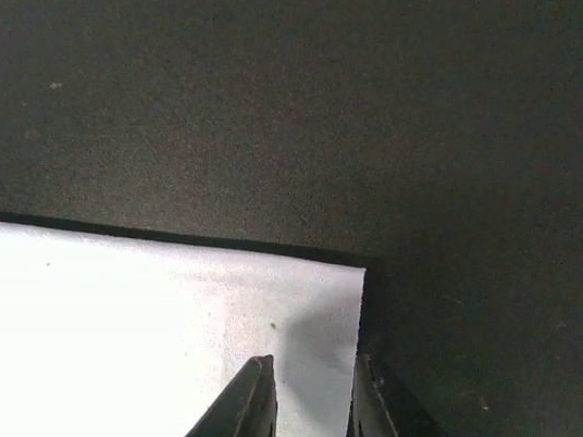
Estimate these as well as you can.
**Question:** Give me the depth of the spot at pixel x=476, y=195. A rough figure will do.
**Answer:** Close to 10 cm.

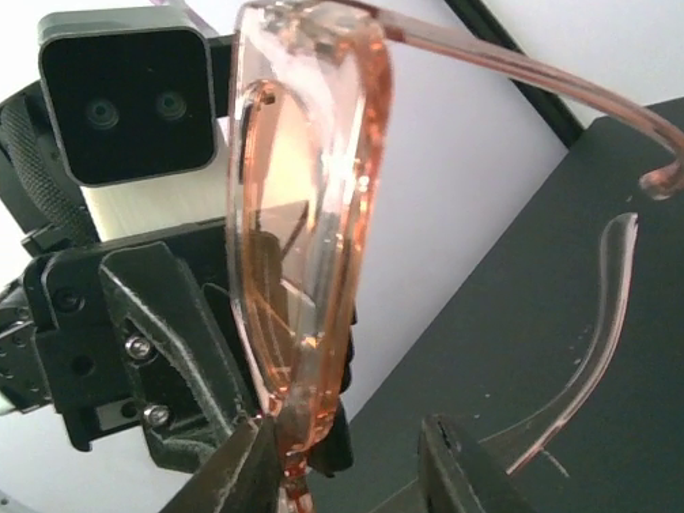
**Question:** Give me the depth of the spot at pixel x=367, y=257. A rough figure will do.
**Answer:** Close to 80 cm.

